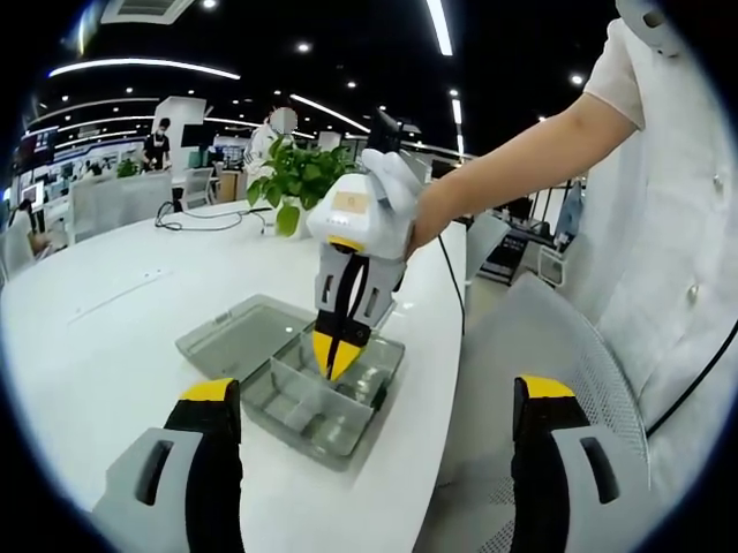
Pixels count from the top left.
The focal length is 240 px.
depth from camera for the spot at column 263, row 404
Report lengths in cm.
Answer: 20.2 centimeters
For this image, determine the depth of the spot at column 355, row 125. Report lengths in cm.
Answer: 513.8 centimeters
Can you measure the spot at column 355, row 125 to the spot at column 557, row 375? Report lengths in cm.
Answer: 626.8 centimeters
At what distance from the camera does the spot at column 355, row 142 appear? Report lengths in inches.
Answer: 205.5 inches
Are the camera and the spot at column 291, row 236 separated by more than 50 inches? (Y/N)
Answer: N
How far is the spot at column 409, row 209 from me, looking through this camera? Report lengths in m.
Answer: 0.155 meters
